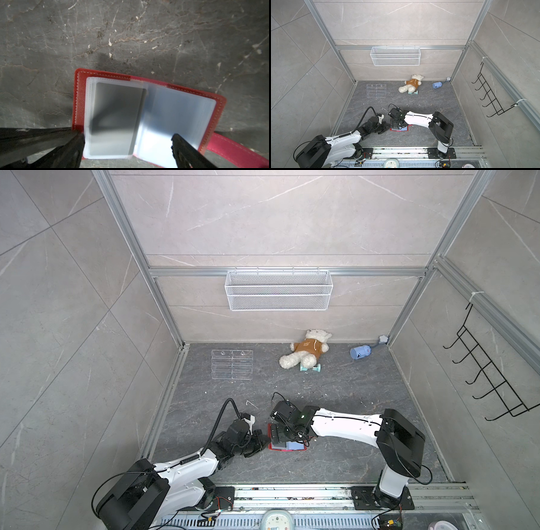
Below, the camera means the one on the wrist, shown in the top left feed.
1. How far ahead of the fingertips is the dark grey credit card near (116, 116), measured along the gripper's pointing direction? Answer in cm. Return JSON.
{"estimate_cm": 1.6}
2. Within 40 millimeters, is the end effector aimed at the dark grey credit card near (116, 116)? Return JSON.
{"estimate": true}
